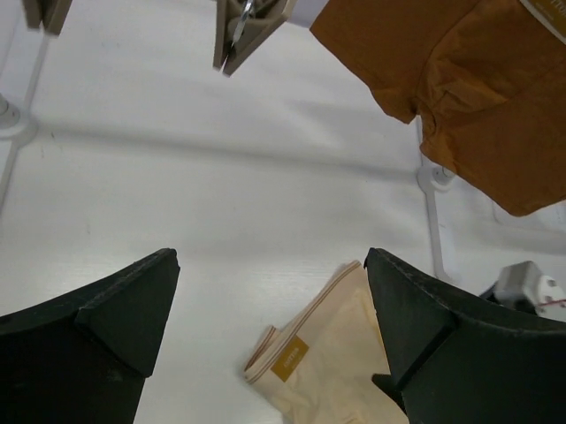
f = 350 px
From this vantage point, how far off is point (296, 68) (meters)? From the lens, point (296, 68) is about 0.584 m away.
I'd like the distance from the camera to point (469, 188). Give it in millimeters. Point (469, 188) lies at roughly 637 mm from the camera.
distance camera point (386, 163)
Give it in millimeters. The camera sees point (386, 163) at a depth of 590 mm.
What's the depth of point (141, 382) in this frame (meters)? From the lens, point (141, 382) is about 0.116 m away.
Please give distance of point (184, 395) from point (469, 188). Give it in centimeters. Measured point to point, point (184, 395) and point (469, 188) are 57.7 cm apart.
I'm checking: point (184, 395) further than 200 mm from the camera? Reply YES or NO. YES.
